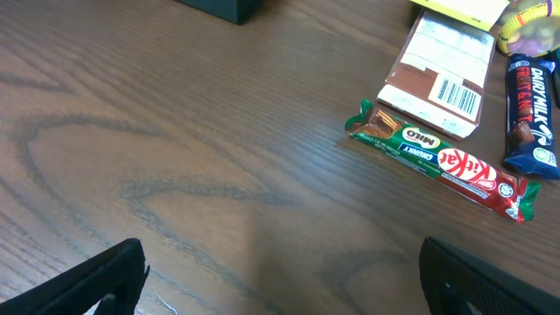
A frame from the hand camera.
1. gripper pushed 5.7 centimeters where it points... still short of the blue wrapper at (531, 157)?
Yes.
2. How far left or right should I steer the arm to line up with the blue wrapper at (531, 157) (cm)? Round it.
Just about 19 centimeters right.
